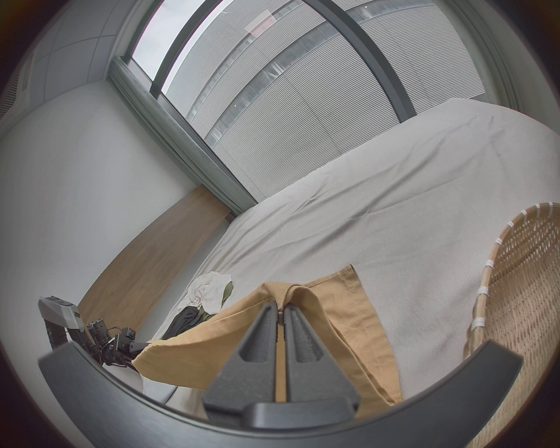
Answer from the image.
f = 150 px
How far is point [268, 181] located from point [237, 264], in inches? 33.2 in
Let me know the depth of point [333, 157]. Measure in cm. 99.6 cm
